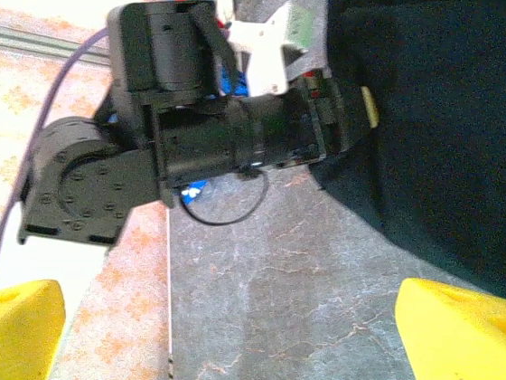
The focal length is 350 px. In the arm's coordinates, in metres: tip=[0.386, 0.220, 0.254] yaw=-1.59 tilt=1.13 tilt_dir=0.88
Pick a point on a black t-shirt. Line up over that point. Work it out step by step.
Black t-shirt: at (442, 83)
Going straight down, the gripper lands: right of the image
Error right in the image ≈ -0.043 m
Error up in the image ≈ 0.113 m
Image right, in the arm's axes = (cos(yaw), sin(yaw)) = (cos(-1.59), sin(-1.59)) = (-0.019, -1.000)
Image up, in the arm's axes = (-sin(yaw), cos(yaw)) = (1.000, -0.019)
Move = error right * image right + error up * image up = -0.043 * (-0.019, -1.000) + 0.113 * (1.000, -0.019) = (0.114, 0.041) m
Goal = tip + move = (0.386, 0.220) + (0.114, 0.041) = (0.500, 0.261) m
Length of the move = sqrt(0.114^2 + 0.041^2) = 0.121 m
Lined up before moving (within 0.02 m)? 0.121 >= 0.02, so no
